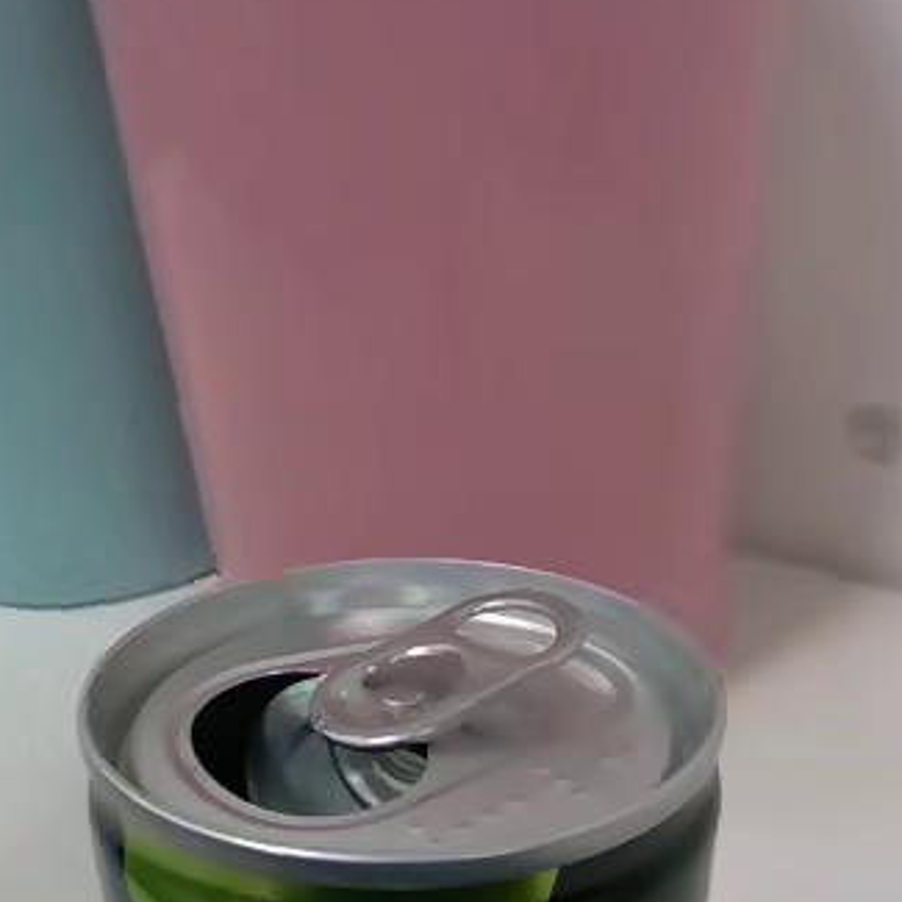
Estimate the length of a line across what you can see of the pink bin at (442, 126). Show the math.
Actual span ≈ 13.9 cm
Edge pixels: (117, 103), (757, 167)
Span in the image = √((757 − 117)² + (167 − 103)²) = 643 px
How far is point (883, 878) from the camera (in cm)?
24.1
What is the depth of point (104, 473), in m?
0.351
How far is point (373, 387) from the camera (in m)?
0.231
